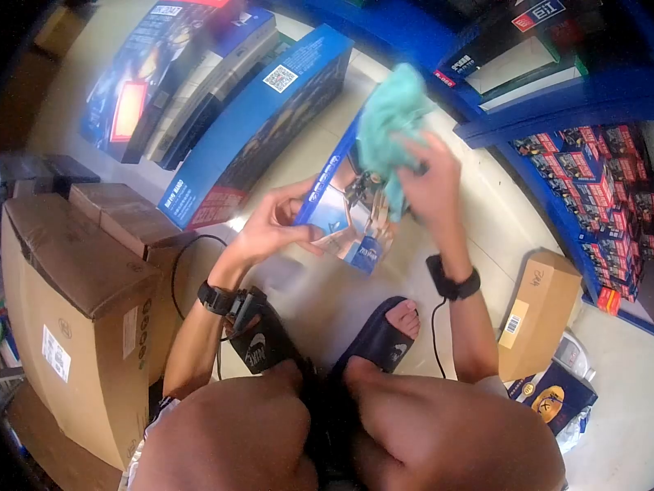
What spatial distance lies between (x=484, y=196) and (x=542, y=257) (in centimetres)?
24.1

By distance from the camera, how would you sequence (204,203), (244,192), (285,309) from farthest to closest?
(285,309)
(244,192)
(204,203)

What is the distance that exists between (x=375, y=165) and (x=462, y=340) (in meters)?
0.29

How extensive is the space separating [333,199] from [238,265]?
15.2 cm

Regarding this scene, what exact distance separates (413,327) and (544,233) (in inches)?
19.66

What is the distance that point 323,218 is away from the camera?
32.4 centimetres

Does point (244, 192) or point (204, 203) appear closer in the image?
point (204, 203)

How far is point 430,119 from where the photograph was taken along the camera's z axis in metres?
0.45

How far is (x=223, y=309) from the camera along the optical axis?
12.83 inches

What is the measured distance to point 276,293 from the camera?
518 mm

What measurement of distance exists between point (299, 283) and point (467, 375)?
0.37 meters

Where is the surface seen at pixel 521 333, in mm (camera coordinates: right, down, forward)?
(522, 234, 497)

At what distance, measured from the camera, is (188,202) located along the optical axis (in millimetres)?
295

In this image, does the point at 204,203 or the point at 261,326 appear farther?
the point at 261,326

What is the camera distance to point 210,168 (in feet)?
0.95

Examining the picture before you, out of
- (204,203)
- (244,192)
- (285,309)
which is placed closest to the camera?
(204,203)

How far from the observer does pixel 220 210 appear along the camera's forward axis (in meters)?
0.40

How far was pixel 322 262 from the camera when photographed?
506mm

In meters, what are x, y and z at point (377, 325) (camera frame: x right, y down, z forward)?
(0.105, 0.169, 0.507)

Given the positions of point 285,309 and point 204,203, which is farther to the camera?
point 285,309

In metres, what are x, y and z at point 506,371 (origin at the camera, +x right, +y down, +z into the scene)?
(0.508, 0.361, 0.518)

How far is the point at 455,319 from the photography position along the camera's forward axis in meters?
0.34

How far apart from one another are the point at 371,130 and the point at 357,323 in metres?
0.39
